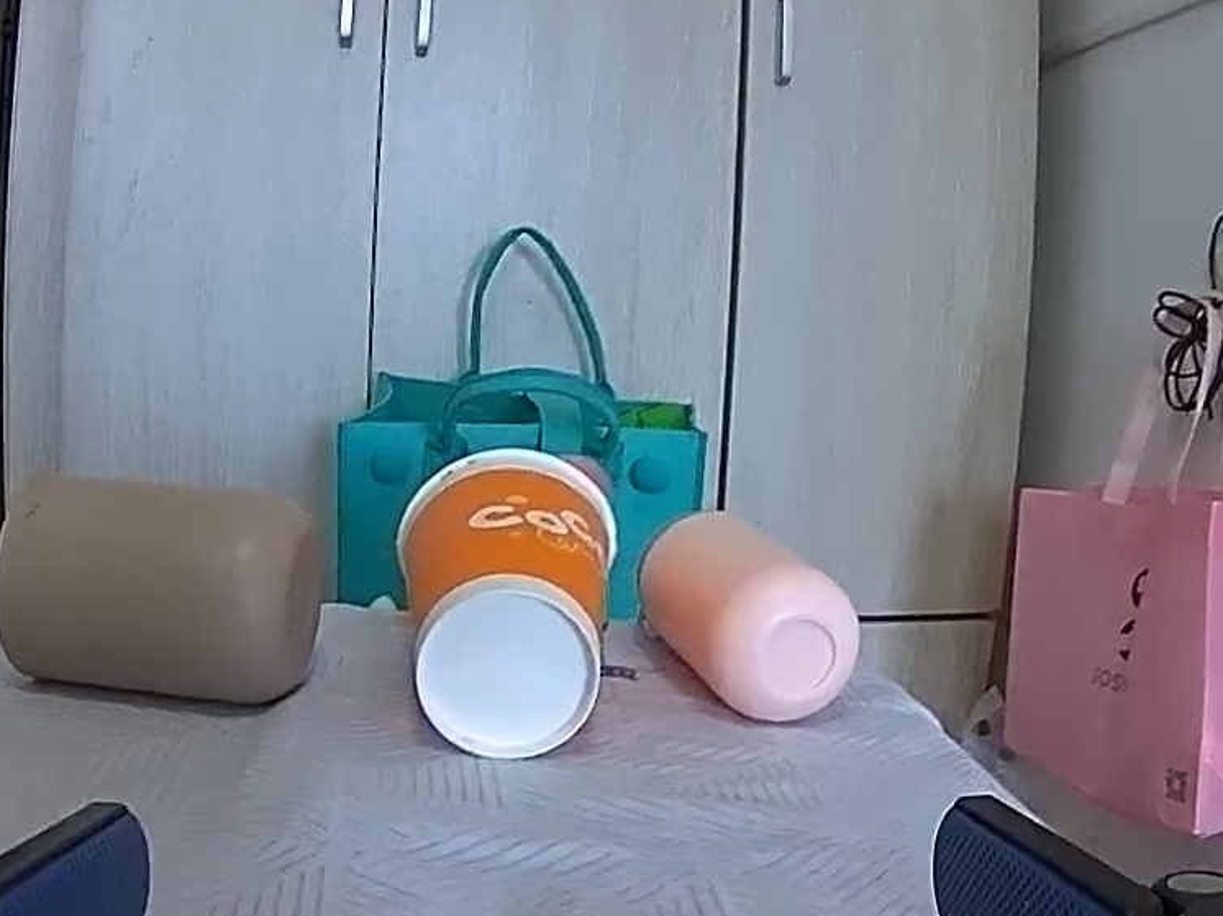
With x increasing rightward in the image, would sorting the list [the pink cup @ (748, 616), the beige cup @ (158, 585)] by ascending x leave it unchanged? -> no
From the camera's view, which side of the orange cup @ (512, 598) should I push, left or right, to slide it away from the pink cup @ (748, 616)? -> right
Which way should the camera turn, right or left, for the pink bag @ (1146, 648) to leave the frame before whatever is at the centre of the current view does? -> left
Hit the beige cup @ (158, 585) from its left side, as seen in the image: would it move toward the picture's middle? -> yes
